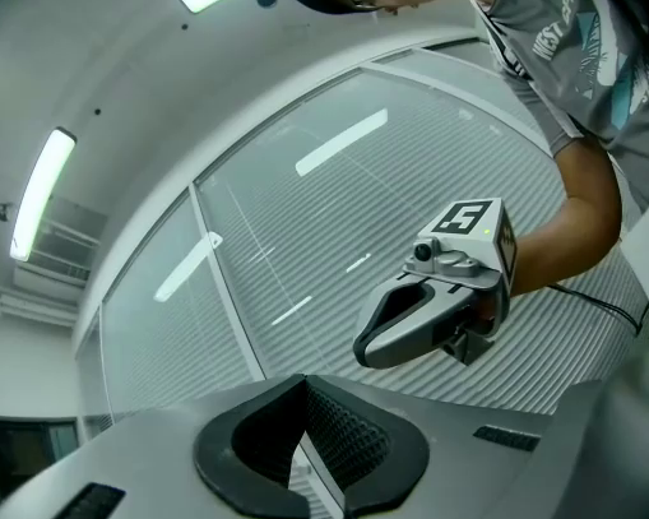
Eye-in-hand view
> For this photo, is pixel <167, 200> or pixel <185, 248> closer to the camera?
pixel <185, 248>
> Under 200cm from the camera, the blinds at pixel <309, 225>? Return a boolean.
true
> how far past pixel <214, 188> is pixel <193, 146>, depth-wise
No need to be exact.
~29cm
